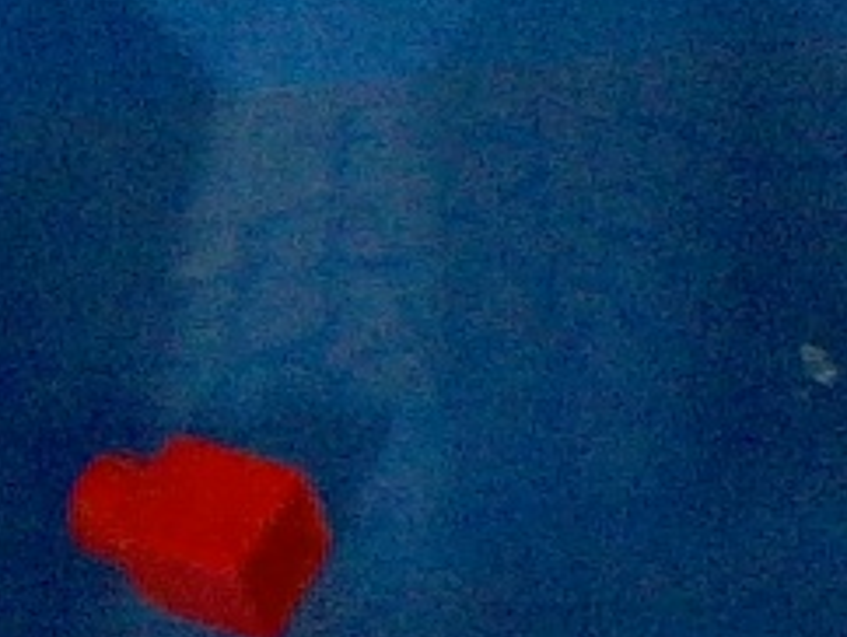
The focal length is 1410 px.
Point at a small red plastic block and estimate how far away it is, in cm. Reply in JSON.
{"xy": [204, 537], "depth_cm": 31.9}
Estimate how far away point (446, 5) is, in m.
0.467
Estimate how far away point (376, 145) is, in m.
0.463
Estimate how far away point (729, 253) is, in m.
0.408
